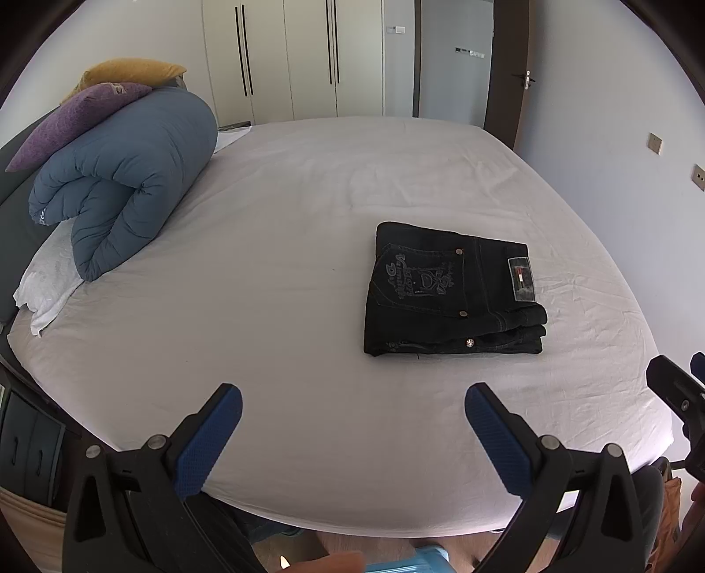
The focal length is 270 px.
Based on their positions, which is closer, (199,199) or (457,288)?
(457,288)

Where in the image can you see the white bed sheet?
(282,264)

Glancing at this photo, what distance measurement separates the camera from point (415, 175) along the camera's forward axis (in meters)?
0.70

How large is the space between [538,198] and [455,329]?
1.985ft

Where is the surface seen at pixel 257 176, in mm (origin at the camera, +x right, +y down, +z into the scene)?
(-295, -413, 767)

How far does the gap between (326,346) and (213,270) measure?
0.30 m

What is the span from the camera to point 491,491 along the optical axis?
0.22 m

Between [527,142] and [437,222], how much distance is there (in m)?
2.09

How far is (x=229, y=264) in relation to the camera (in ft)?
1.65

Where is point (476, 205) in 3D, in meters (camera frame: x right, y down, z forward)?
(0.311, -0.243, 0.577)

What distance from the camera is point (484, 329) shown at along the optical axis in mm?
326

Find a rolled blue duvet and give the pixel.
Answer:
(128, 176)

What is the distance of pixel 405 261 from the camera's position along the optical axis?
16.61 inches

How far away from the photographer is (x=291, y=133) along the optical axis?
3.549ft

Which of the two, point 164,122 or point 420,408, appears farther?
point 164,122

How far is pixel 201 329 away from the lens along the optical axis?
40.2cm

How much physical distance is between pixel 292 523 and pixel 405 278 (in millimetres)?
362

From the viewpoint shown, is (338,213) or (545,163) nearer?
(338,213)

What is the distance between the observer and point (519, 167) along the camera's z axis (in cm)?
74.5
